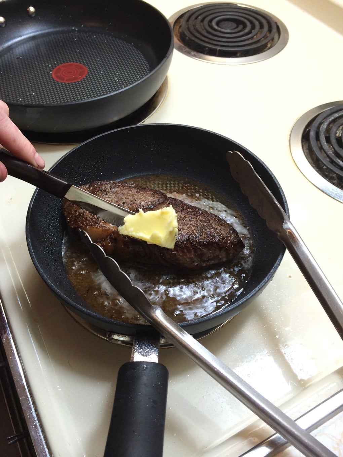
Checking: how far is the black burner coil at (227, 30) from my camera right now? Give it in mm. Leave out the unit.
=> 684
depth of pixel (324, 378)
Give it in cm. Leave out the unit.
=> 39
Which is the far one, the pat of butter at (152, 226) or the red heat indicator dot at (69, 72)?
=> red heat indicator dot
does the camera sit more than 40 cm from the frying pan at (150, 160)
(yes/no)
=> yes
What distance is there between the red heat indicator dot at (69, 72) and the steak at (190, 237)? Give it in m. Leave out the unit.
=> 0.31
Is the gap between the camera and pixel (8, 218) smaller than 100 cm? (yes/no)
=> yes
